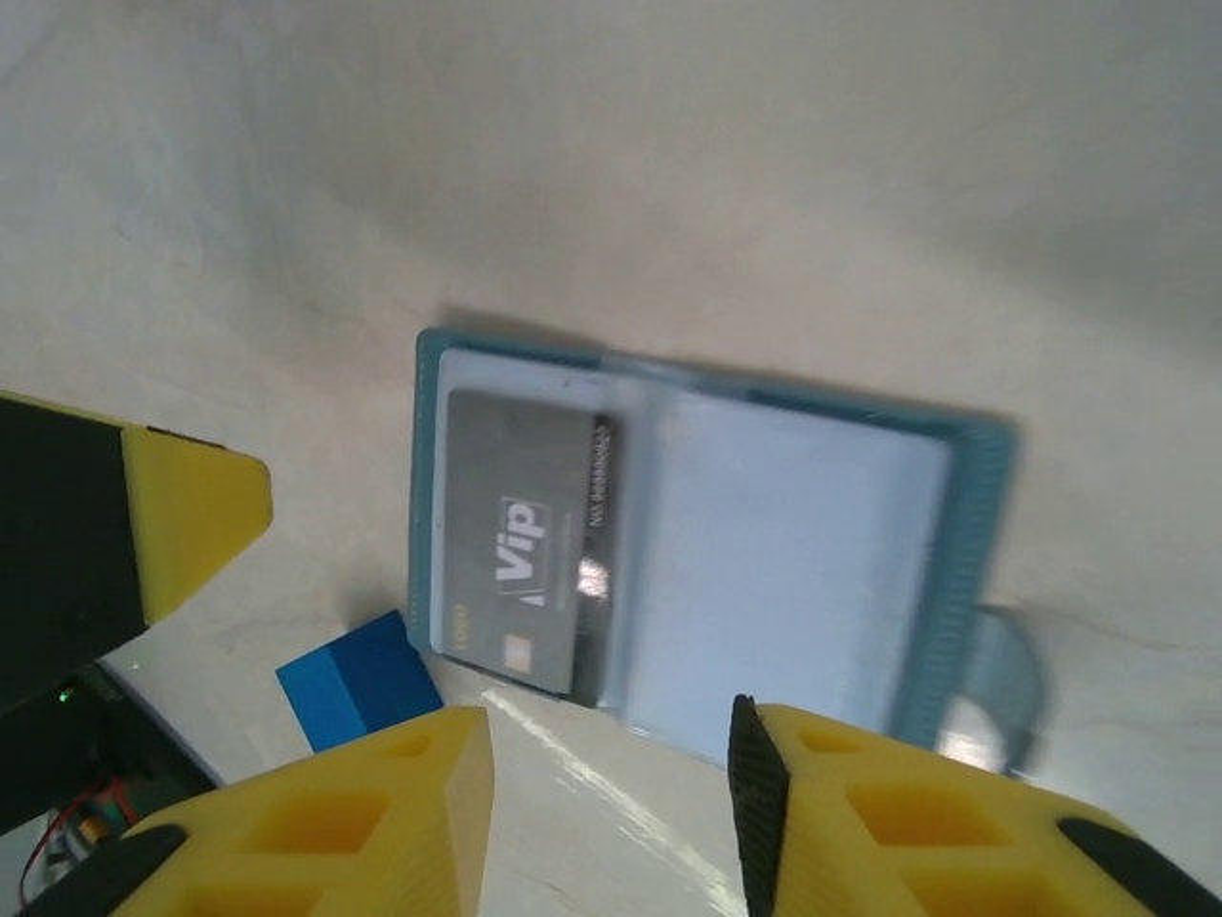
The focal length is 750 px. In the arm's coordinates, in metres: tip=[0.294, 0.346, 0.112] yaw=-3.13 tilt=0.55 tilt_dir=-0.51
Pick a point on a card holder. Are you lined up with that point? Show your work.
Card holder: pixel (783, 554)
Going straight down, the gripper lands at: (802, 542)
Error right in the image ≈ -0.005 m
Error up in the image ≈ -0.004 m
Image right, in the arm's axes = (cos(yaw), sin(yaw)) = (cos(-3.13), sin(-3.13)) = (-1.000, -0.012)
Image up, in the arm's axes = (-sin(yaw), cos(yaw)) = (0.012, -1.000)
Move = error right × image right + error up × image up = -0.005 × (-1.000, -0.012) + (-0.004) × (0.012, -1.000) = (0.005, 0.004) m
New position = tip + move = (0.294, 0.346) + (0.005, 0.004) = (0.299, 0.350) m
Distance to move = √(0.005² + 0.004²) = 0.006 m
Lined up (within 0.02 m)? 0.006 < 0.02, so yes
